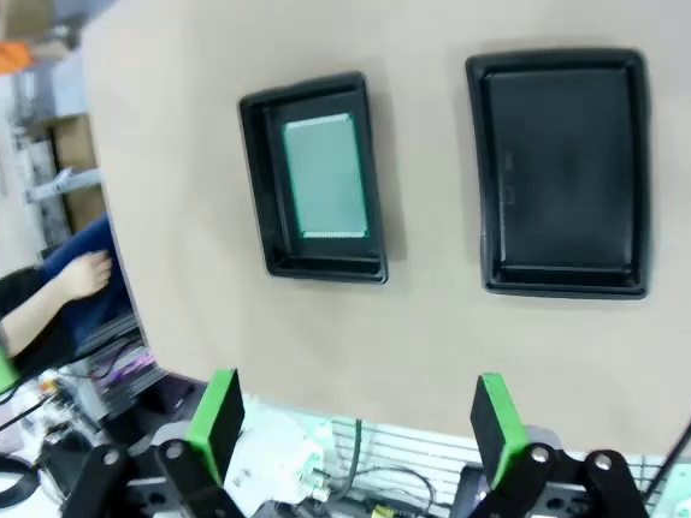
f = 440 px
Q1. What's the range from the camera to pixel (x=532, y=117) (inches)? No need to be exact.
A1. About 12 inches

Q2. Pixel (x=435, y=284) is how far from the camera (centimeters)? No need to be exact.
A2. About 40 centimeters

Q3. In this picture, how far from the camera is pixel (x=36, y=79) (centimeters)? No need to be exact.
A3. About 219 centimeters

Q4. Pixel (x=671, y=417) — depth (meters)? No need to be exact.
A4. About 0.31 meters

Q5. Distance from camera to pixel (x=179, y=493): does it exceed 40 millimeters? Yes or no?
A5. Yes

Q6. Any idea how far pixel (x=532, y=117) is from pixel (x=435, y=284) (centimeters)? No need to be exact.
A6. About 18 centimeters

